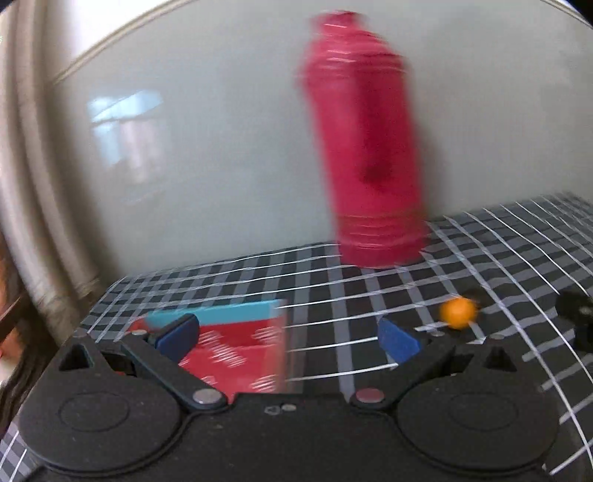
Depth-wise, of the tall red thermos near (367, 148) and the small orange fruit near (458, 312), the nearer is the small orange fruit.
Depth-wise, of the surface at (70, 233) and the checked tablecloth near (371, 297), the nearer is the checked tablecloth near (371, 297).
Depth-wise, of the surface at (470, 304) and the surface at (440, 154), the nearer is the surface at (470, 304).
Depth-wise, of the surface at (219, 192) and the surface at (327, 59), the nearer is the surface at (327, 59).
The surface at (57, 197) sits 440 mm from the camera.
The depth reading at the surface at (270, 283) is 402 mm.
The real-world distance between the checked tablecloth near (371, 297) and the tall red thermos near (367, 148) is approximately 172 mm.
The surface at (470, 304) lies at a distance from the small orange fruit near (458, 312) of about 16 mm.
